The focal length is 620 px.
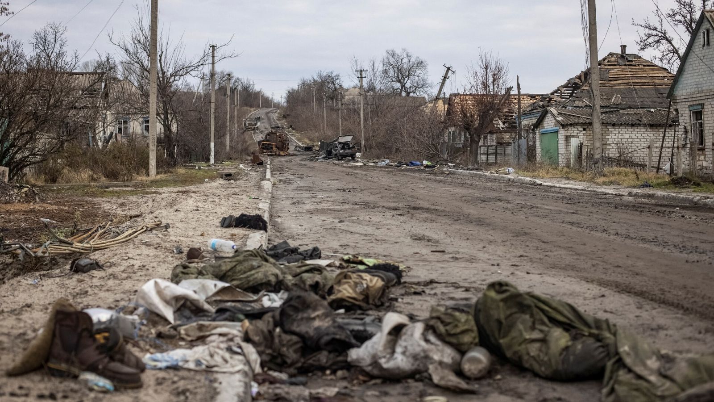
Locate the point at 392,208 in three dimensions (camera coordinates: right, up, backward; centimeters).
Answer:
(76, -17, -1341)

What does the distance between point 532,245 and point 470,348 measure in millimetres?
4795

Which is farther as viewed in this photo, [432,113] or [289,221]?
[432,113]

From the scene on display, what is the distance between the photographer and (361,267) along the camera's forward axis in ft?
22.2

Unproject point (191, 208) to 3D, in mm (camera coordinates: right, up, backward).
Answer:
(-3251, -154, -12227)

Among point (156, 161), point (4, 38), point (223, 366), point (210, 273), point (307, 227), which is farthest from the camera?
point (156, 161)

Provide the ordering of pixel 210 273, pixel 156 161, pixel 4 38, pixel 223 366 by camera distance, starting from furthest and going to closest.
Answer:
1. pixel 156 161
2. pixel 4 38
3. pixel 210 273
4. pixel 223 366

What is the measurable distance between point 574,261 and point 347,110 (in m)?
71.1

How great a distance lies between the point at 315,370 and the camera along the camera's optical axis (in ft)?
14.0

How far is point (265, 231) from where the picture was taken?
32.6ft

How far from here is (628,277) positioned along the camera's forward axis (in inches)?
252

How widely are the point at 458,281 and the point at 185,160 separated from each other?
33.9 meters

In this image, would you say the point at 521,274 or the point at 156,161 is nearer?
the point at 521,274

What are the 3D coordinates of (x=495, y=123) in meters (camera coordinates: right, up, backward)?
(9.53, 5.29, -42.75)

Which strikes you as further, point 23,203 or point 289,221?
point 23,203

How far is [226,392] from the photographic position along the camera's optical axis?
3521mm

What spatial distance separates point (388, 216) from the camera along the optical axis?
12.1m

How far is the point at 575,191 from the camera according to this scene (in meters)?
17.8

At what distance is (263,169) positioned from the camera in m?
33.1

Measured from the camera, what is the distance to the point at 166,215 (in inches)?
441

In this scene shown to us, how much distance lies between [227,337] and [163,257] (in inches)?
134

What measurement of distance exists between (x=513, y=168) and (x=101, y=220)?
21.0m

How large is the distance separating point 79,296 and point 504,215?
8.12 m
